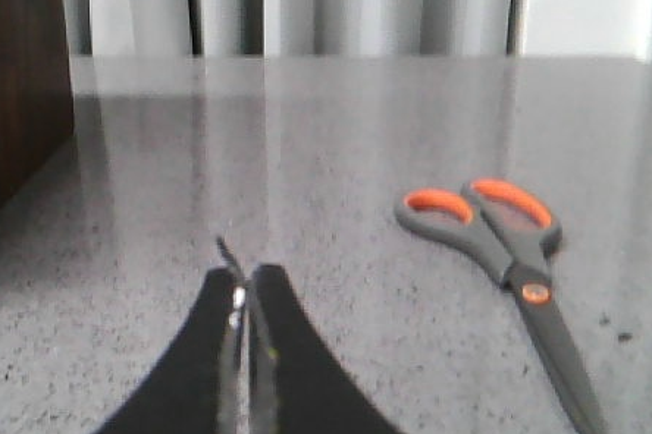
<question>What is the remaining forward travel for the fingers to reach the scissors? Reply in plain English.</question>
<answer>Depth-wise, along the approach, the scissors lie in front of the fingers by 0.199 m.</answer>
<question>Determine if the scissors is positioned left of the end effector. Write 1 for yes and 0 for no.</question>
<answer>0</answer>
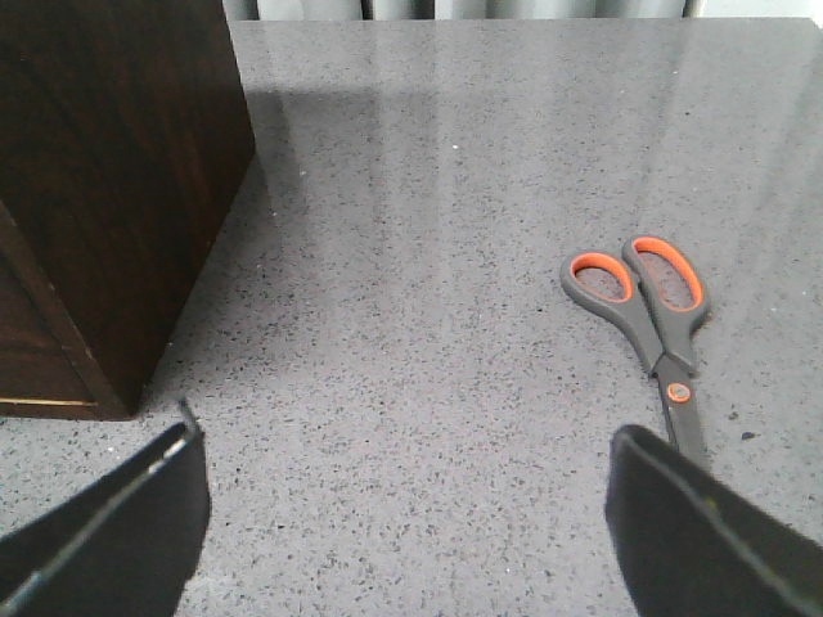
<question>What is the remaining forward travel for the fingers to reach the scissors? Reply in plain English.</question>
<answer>Depth-wise, along the approach, the scissors lie in front of the fingers by 0.211 m.</answer>
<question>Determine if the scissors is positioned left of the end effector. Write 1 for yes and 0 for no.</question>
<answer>0</answer>
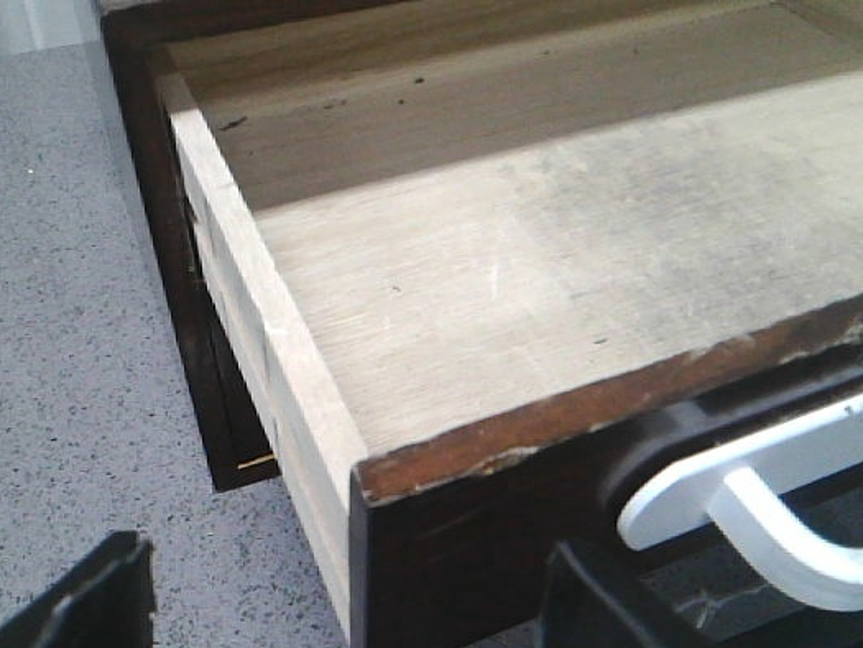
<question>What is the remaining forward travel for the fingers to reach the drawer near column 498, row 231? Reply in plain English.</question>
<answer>Depth-wise, along the approach, the drawer lies in front of the fingers by 0.195 m.</answer>
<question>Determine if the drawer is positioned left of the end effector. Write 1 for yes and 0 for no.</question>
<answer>0</answer>
